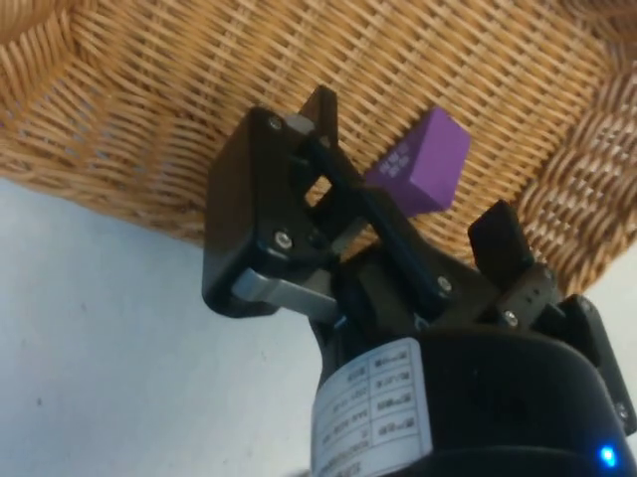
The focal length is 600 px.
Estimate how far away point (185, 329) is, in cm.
34.0
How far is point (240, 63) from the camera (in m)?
0.259
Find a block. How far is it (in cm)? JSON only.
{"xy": [424, 163], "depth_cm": 27.4}
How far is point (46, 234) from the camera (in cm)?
29.1
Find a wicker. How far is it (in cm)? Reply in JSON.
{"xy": [149, 118], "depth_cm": 25.6}
